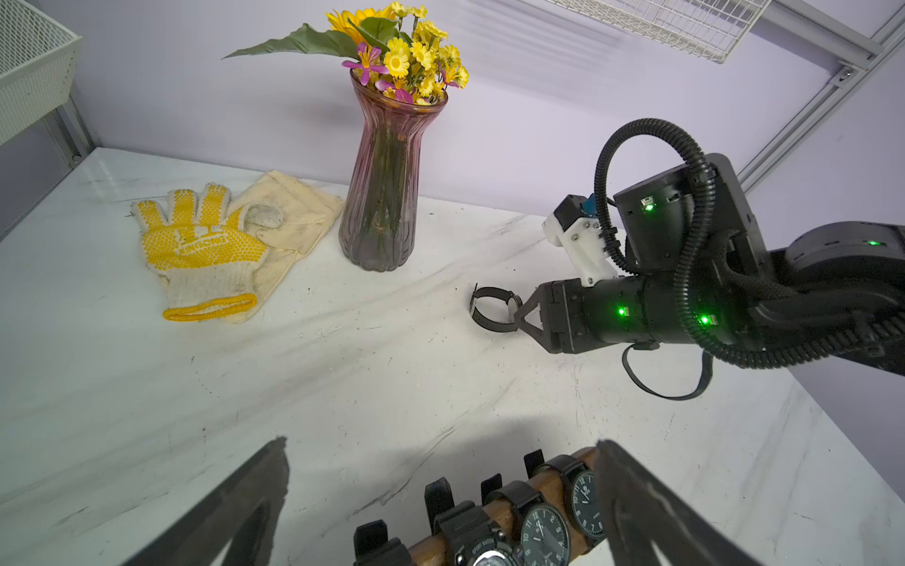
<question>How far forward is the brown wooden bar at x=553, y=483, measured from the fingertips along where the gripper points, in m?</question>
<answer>0.087</answer>
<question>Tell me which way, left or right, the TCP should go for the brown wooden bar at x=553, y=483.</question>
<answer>right</answer>
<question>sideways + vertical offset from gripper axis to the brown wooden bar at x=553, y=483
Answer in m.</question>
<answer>0.082 to the right and 0.150 down</answer>
